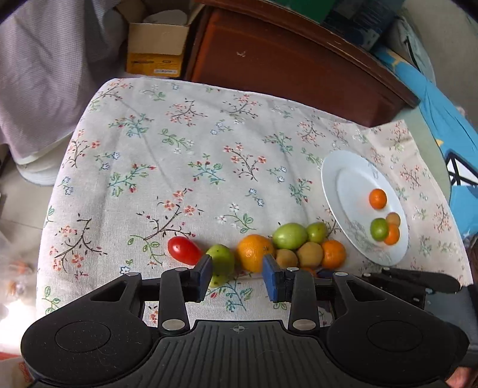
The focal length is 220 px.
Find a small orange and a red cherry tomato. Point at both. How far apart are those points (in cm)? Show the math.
Small orange: pixel (377, 197), depth ≈ 30.2 cm
Red cherry tomato: pixel (181, 248), depth ≈ 17.5 cm
Difference in the image plane ≈ 26.7 cm
Depth difference = 30.2 - 17.5 = 12.7 cm
Total distance = sqrt(difference in the image plane^2 + depth difference^2) = sqrt(26.7^2 + 12.7^2) = 29.6 cm
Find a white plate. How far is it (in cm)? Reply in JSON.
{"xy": [349, 177], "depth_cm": 32.8}
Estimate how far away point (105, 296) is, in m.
0.072
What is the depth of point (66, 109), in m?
0.330
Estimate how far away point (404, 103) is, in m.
0.363
